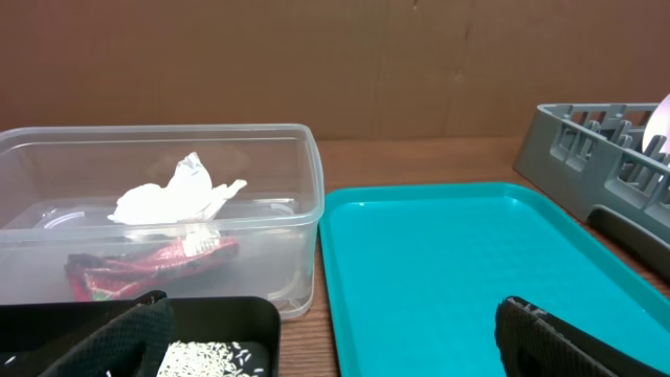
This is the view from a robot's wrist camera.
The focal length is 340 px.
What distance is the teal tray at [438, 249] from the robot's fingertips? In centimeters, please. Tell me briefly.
30.2 cm, roughly.
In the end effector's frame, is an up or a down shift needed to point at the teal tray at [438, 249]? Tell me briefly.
The gripper should go down.
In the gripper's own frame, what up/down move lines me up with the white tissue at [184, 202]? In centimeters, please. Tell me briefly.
You'd move 9.1 cm down.
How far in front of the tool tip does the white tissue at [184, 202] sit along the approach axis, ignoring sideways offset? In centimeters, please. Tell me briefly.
23.1 cm ahead.
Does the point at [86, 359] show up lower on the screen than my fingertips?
Yes.
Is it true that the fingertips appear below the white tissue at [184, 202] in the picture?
Yes.
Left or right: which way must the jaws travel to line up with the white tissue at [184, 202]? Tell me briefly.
My answer: left.
